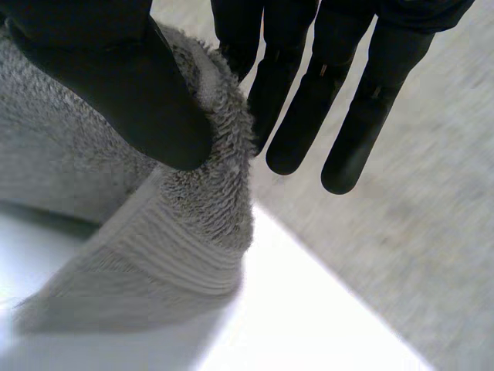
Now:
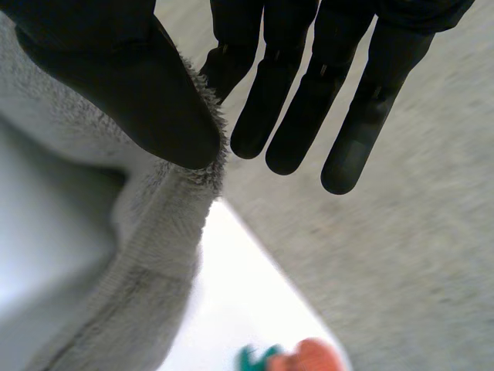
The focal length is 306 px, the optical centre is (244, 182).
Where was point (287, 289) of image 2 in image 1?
[366, 313]
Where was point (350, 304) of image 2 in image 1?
[445, 322]
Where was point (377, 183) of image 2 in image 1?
[453, 174]
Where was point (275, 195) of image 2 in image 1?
[333, 205]
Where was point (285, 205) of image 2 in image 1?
[346, 215]
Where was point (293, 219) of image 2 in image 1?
[358, 230]
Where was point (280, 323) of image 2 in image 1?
[376, 357]
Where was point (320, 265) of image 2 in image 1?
[399, 279]
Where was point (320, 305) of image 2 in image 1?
[407, 328]
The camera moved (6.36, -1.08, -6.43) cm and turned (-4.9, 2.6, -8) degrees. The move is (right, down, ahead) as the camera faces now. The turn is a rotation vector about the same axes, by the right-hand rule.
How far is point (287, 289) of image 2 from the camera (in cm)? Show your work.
In image 1: (366, 313)
Lens distortion: small
Corrected for the turn = (366, 313) rotated by (4.9, -2.6, 8) degrees = (330, 295)
Parallax in x = 330 - 287 = 43 px
Pixels from centre = 330 - 244 = 86 px
Depth = (focal length · move right - pixels from centre · move ahead) / parallax = (306 · 6.36 - 86 · (-6.43)) / 43 = (1946.16 - (-552.98)) / 43 = 2499.14 / 43 = 58.1 cm
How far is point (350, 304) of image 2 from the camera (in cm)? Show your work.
In image 1: (445, 322)
Lens distortion: small
Corrected for the turn = (445, 322) rotated by (4.9, -2.6, 8) degrees = (401, 312)
Parallax in x = 401 - 350 = 51 px
Pixels from centre = 401 - 244 = 157 px
Depth = (focal length · move right - pixels from centre · move ahead) / parallax = (306 · 6.36 - 157 · (-6.43)) / 51 = (1946.16 - (-1009.51)) / 51 = 2955.67 / 51 = 58.0 cm
